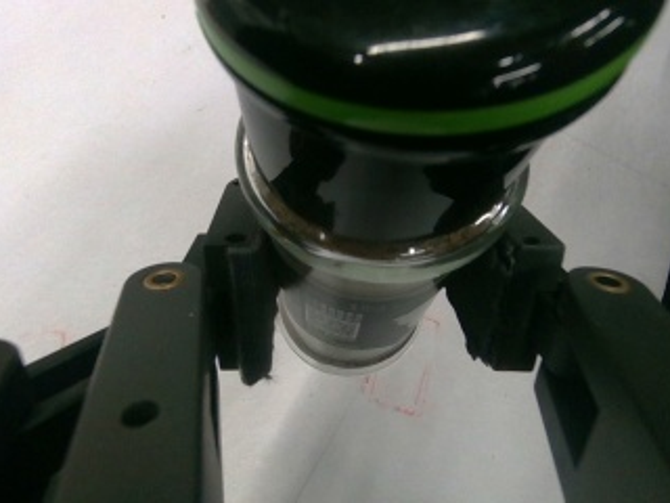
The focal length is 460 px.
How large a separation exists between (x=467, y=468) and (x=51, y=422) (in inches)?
6.49

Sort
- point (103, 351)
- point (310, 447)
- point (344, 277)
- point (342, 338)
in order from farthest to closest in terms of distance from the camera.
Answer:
point (310, 447), point (342, 338), point (344, 277), point (103, 351)

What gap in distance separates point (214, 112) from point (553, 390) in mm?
219

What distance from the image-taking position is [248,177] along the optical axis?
80 mm

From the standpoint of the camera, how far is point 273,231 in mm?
79

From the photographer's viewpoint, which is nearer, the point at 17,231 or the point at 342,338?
the point at 342,338

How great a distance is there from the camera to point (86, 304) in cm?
19.2

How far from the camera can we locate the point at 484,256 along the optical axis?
0.09 meters

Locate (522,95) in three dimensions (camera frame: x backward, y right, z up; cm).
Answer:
(-4.6, 1.9, 1.6)

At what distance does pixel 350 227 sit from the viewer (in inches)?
2.84

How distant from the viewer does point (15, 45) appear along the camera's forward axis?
0.812 ft

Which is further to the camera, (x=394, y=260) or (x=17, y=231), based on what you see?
(x=17, y=231)

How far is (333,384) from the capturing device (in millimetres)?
190

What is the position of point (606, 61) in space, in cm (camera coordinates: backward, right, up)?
(-4.7, 2.8, 2.0)

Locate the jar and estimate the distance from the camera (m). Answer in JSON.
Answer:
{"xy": [380, 198], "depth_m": 0.063}

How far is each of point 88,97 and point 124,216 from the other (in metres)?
0.08

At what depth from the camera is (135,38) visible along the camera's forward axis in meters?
0.26

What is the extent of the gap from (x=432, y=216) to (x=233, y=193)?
52mm
